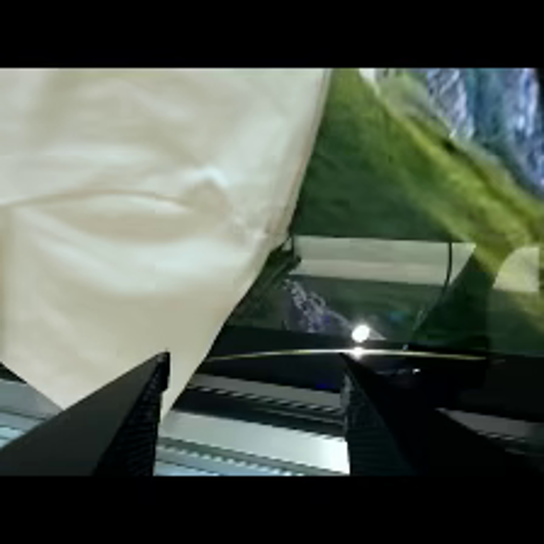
**Measure the spot at pixel <127, 156> to the spot at pixel <360, 241>, straight line. Measure in cm.**
14 cm

**I'd like the distance from the camera to the spot at pixel <83, 409>. Measure in cm.**
13 cm

**Give me the depth of the spot at pixel <448, 263>. Measure in cm.**
27 cm

**The spot at pixel <210, 125> to the spot at pixel <83, 409>, how far (cm)?**
20 cm

**Can you tell how far the spot at pixel <360, 241> is from the camera (cm)?**
29 cm

**Estimate depth: the spot at pixel <263, 302>. Measure in cm.**
33 cm

**Say the depth of the spot at pixel <319, 278>. Measure in cm.**
30 cm

**how far away is the spot at pixel <210, 125> from the camera in this shot
Measure in cm.**
29 cm

